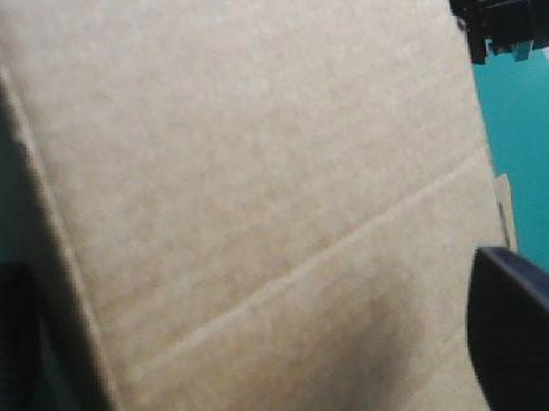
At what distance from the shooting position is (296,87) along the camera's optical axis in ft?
0.436

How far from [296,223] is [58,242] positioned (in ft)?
0.166

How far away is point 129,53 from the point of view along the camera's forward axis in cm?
10.5

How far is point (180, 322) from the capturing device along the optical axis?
0.373 ft

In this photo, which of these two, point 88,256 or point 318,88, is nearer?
point 88,256

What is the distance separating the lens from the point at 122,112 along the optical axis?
105 millimetres

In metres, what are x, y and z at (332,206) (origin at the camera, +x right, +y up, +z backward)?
(0.012, 0.000, -0.140)

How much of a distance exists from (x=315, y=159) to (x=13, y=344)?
0.220ft

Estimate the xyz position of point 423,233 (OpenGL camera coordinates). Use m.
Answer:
(0.036, -0.006, -0.163)

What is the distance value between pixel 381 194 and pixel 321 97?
2.9cm

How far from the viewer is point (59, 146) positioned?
97mm

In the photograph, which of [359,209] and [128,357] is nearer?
[128,357]

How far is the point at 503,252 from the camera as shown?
0.117 meters

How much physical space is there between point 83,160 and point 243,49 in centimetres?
4.0

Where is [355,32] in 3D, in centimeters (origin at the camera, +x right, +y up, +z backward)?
(1.8, 4.0, -14.6)

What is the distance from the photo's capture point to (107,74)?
0.103 m

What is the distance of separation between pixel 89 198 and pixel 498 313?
69 mm

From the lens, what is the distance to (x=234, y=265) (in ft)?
0.400

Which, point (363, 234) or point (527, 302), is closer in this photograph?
point (527, 302)

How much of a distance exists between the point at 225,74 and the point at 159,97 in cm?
1.6

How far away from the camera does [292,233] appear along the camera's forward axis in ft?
0.433
